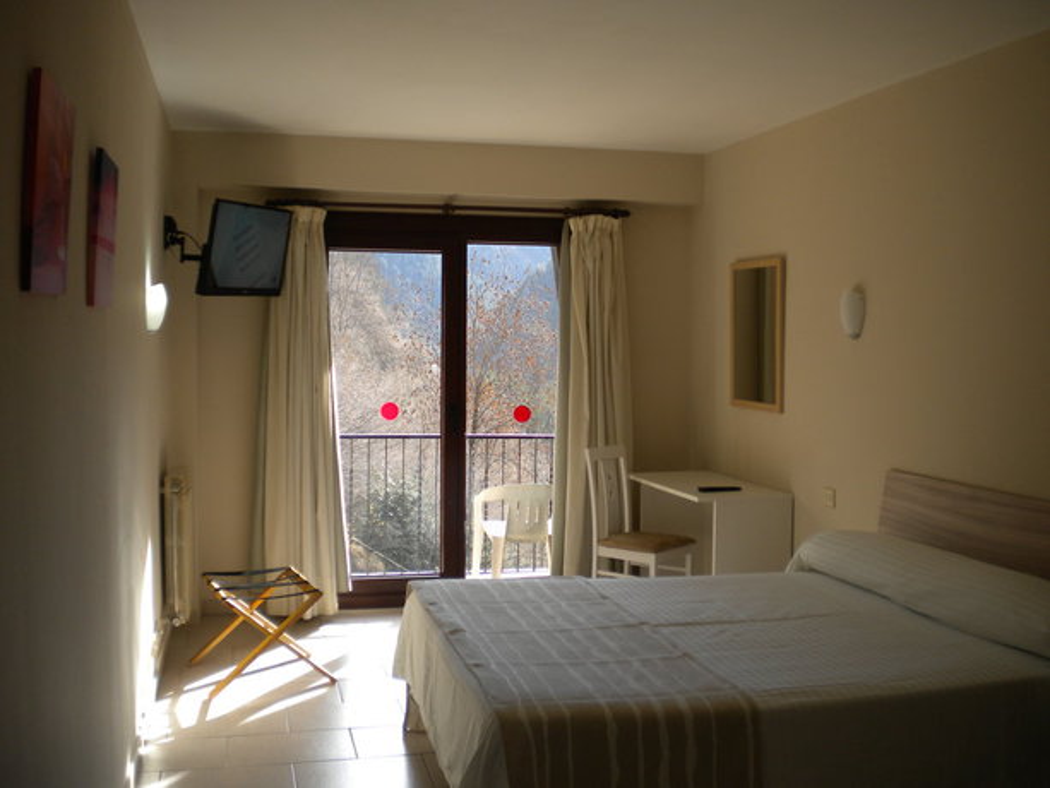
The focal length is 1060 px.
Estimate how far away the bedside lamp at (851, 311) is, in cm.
439.3
